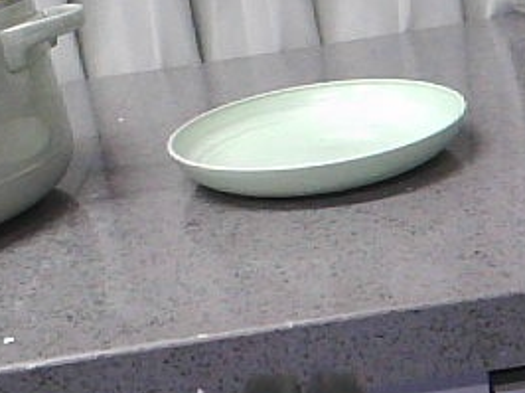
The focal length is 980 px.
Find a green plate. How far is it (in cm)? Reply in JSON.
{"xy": [328, 135], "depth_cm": 71.4}
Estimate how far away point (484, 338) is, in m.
0.46
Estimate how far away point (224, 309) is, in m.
0.47
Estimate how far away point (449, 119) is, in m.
0.66
